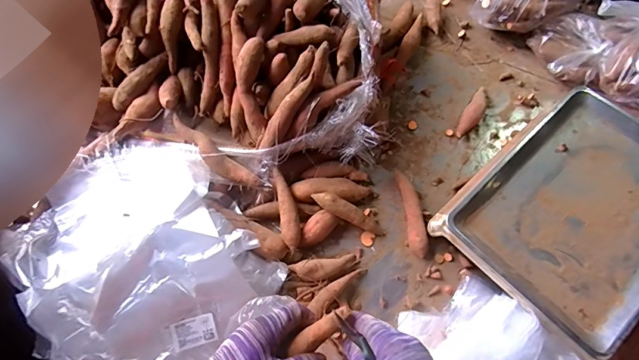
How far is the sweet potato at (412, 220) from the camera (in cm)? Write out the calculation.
Edges: (403, 173), (419, 258)
Actual span ≈ 14.2 cm
Apparent span = √((419 - 403)² + (258 - 173)²) = 86 px
Focal length ≈ 390 px
Distance = focal length · actual span / apparent span = 390 · 14.2 / 86 = 64.4 cm
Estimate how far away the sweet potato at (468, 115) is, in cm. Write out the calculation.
Edges: (486, 90), (455, 136)
Actual span ≈ 10.0 cm
Apparent span = √((486 - 455)² + (136 - 90)²) = 55 px
Distance = focal length · actual span / apparent span = 390 · 10.0 / 55 = 70.9 cm
